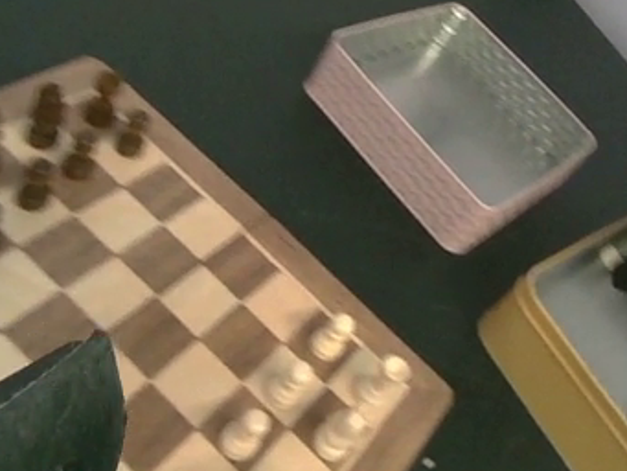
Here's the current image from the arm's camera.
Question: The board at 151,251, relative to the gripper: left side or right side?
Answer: Left.

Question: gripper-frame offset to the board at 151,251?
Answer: Left: 13.0 cm; down: 13.5 cm; forward: 22.4 cm.

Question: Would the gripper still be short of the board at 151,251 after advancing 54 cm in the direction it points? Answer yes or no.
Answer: No.

